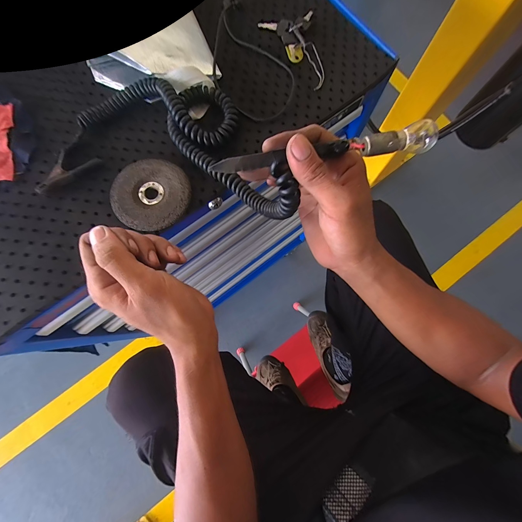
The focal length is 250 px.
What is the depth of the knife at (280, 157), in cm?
20.6
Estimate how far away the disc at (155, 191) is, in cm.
31.5
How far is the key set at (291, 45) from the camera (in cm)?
35.6
